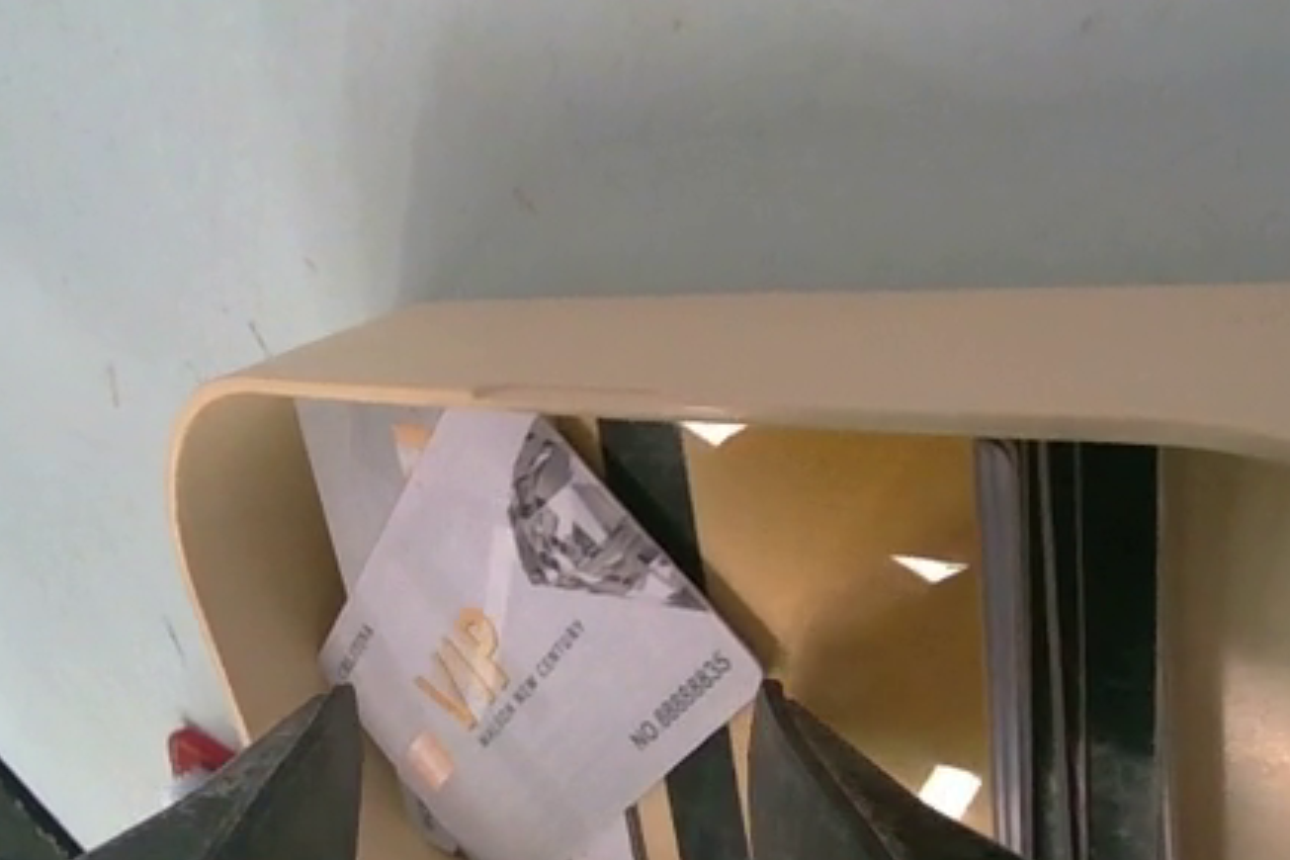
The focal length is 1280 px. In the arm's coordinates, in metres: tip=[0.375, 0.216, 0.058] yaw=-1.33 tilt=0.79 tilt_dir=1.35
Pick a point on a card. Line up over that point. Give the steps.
Card: pixel (544, 642)
Where the gripper would land: (651, 647)
Offset right in the image: about -0.018 m
Offset up in the image: about -0.008 m
Image right, in the arm's axes = (cos(yaw), sin(yaw)) = (cos(-1.33), sin(-1.33)) = (0.238, -0.971)
Image up, in the arm's axes = (-sin(yaw), cos(yaw)) = (0.971, 0.238)
Move = offset right * image right + offset up * image up = -0.018 * (0.238, -0.971) + (-0.008) * (0.971, 0.238) = (-0.012, 0.016) m
Target = tip + move = (0.375, 0.216) + (-0.012, 0.016) = (0.363, 0.232) m
Length of the move = sqrt((-0.012)^2 + 0.016^2) = 0.02000 m
Already lined up (within 0.02 m)? 0.02000 >= 0.02, so no
